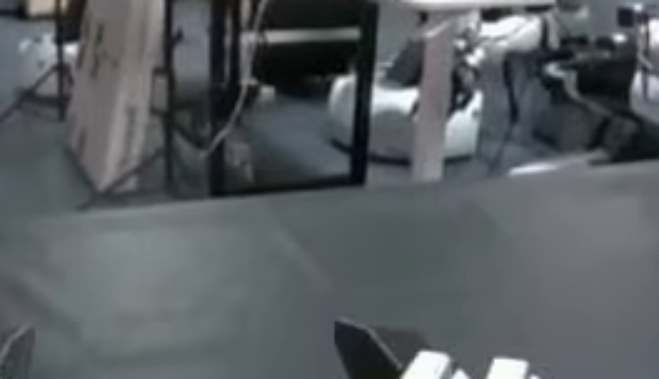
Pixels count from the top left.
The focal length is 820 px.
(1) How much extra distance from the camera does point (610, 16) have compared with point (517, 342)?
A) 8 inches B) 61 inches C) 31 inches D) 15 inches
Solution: B)
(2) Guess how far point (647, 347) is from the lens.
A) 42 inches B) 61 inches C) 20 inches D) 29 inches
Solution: C)
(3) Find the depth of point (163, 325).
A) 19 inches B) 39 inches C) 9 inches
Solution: A)
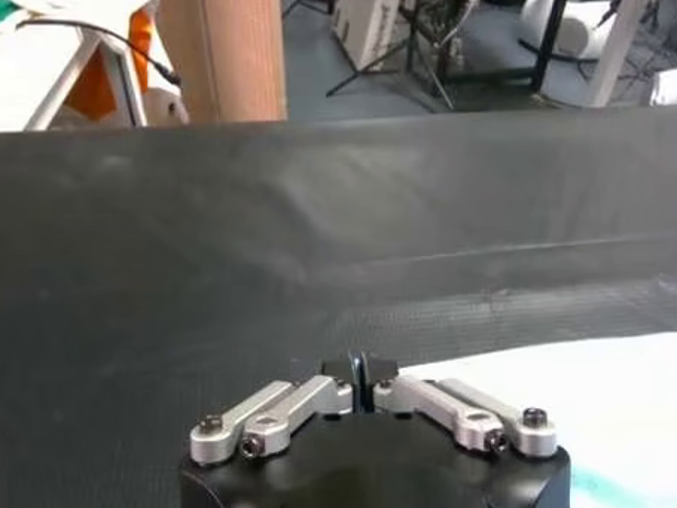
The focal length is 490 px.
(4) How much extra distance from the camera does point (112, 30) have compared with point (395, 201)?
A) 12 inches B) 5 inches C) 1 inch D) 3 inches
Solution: A)
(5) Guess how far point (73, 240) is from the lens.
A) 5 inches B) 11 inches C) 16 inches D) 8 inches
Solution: B)
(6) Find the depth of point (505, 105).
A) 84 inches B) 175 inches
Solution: A)
